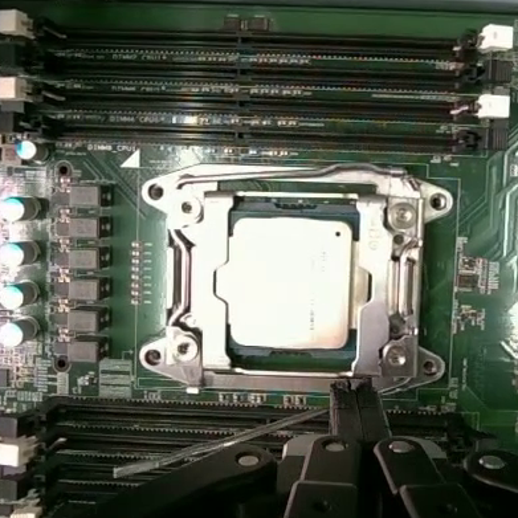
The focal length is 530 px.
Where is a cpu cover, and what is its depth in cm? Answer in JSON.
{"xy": [391, 285], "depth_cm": 17.0}
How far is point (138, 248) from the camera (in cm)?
17.7
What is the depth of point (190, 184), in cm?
17.4
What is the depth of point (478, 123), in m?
0.167
